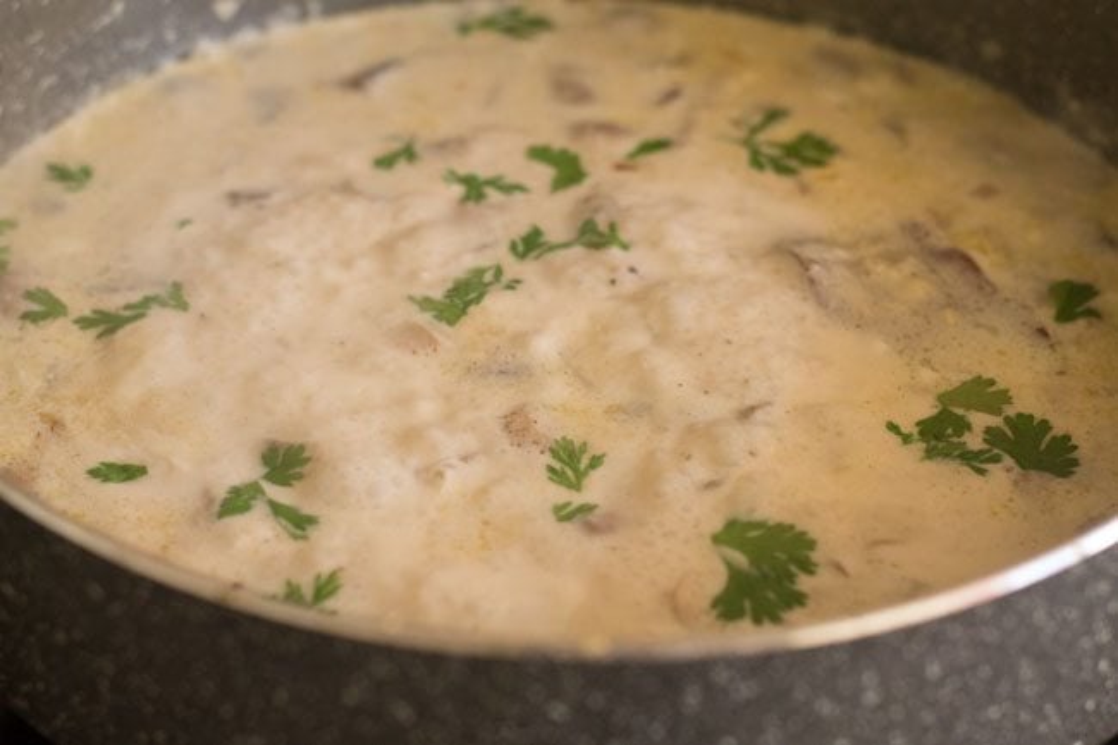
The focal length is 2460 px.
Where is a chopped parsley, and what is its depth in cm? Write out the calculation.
Pixel: (995, 439)
Edges: (886, 422), (1074, 451)
Size in the image = √((1074 − 886)² + (451 − 422)²) = 190 px
Actual size ≈ 4.4 cm
Depth = focal length × actual size / size in the image = 2460 × 4.4 / 190 = 57.0 cm
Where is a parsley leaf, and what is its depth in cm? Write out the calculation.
Pixel: (583, 240)
Edges: (509, 246), (623, 238)
Size in the image = √((623 − 509)² + (246 − 238)²) = 114 px
Actual size ≈ 2.9 cm
Depth = focal length × actual size / size in the image = 2460 × 2.9 / 114 = 62.6 cm
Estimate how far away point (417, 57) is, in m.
0.718
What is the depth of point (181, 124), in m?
0.685
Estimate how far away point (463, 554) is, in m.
0.536
